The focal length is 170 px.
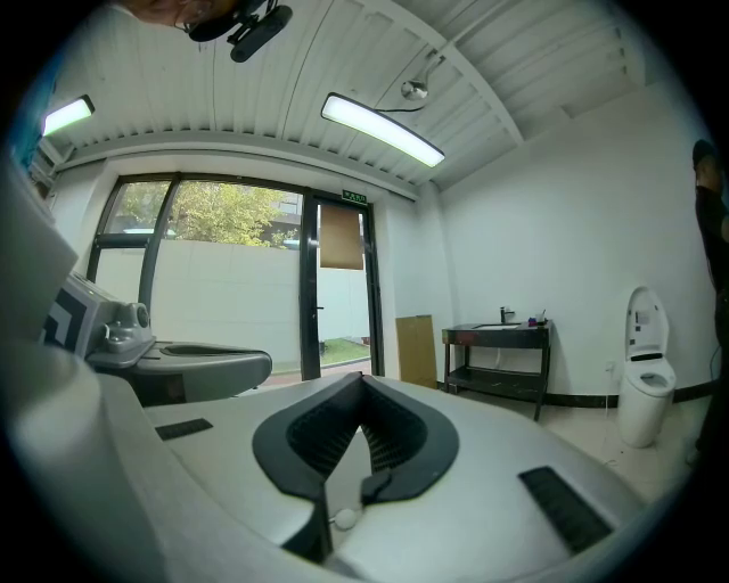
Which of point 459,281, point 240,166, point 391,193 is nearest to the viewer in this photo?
point 240,166

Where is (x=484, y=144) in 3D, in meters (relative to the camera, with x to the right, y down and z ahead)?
(1.488, -1.697, 1.446)

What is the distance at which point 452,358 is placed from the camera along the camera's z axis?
6.019 feet

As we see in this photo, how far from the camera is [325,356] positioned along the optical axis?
177.9cm

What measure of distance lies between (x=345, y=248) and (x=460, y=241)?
58.14 inches

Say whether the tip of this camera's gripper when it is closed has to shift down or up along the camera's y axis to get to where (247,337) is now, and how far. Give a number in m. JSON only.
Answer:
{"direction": "down", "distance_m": 0.467}

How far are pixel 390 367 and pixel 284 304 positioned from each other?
1.404m

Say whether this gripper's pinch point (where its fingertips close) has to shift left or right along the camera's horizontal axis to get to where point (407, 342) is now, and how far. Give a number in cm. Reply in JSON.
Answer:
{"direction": "right", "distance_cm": 53.5}

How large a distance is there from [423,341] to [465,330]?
2.121 feet

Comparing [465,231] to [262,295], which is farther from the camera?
[465,231]

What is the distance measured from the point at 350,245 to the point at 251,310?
1369 millimetres

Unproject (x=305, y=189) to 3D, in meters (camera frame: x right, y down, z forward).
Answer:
(-0.694, -1.198, 1.947)

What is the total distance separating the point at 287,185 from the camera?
1.835 m

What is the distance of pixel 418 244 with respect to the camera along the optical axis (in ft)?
7.566

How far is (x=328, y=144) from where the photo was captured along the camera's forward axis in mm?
1599

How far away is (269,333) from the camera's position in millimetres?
1579

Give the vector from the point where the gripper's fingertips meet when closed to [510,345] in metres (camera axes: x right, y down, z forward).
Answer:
(1.190, 0.429, 0.956)

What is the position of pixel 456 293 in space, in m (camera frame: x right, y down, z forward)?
(1.198, 0.107, 2.003)

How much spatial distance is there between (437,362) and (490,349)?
2.217 ft

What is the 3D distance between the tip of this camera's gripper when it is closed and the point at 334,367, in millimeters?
1931

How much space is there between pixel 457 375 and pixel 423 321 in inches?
29.15

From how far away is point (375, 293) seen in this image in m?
2.176

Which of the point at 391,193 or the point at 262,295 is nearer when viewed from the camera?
the point at 262,295

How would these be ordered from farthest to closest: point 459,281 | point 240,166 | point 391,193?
point 391,193
point 459,281
point 240,166

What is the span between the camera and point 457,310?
1.961 meters

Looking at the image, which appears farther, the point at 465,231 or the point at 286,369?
the point at 465,231

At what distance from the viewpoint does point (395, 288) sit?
1963 mm
